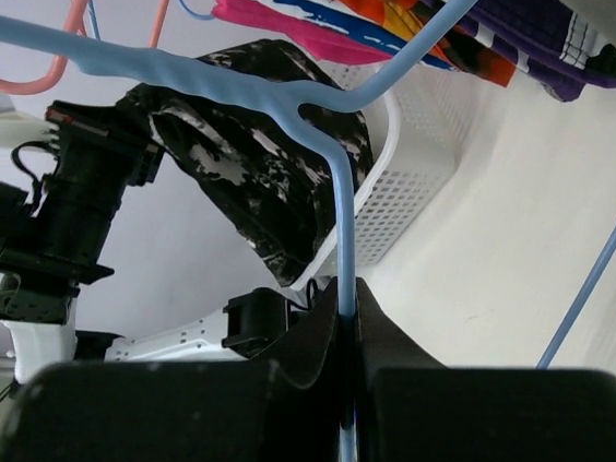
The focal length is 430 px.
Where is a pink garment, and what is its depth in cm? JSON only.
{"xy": [323, 44], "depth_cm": 35.0}
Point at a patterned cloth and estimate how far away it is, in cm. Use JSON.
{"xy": [270, 186], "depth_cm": 46.3}
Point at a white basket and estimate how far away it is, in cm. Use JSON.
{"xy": [411, 143], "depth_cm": 37.9}
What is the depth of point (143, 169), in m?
0.420
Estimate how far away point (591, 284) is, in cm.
29.0
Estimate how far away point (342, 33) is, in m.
0.313
